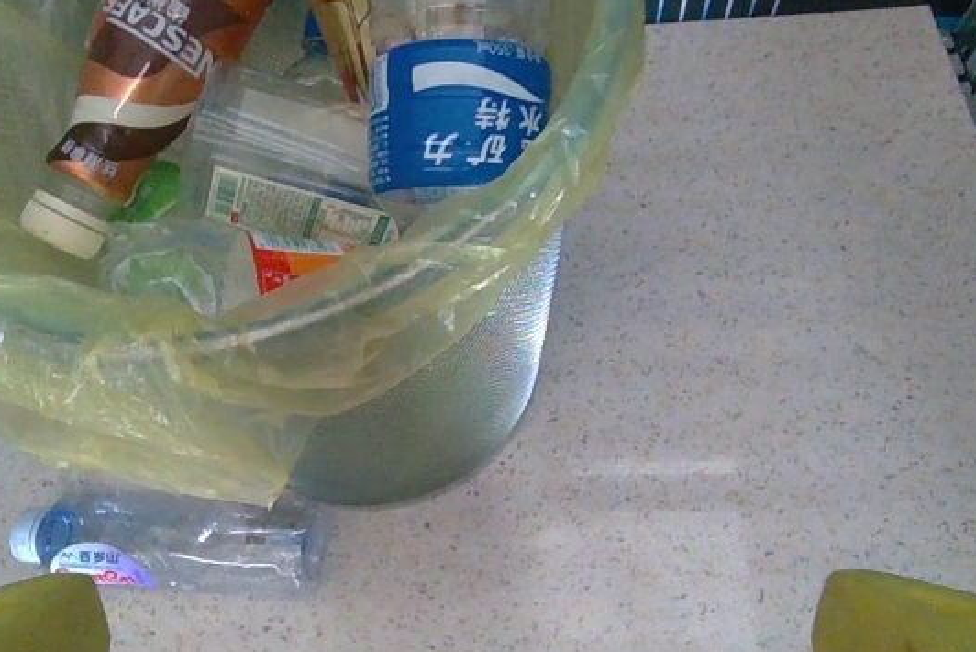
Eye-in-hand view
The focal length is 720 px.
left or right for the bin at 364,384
left

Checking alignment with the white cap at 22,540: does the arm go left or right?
left

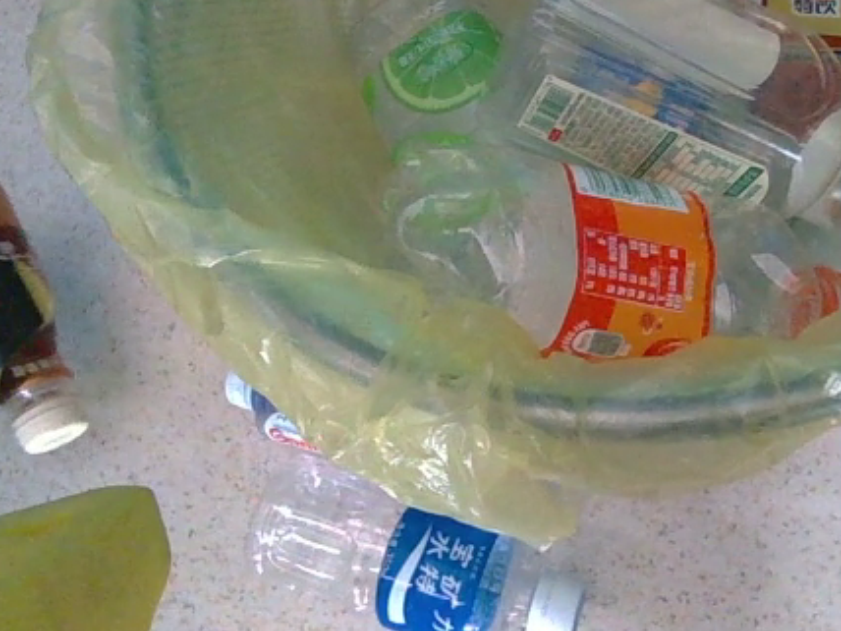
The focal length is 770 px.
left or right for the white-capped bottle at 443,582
left

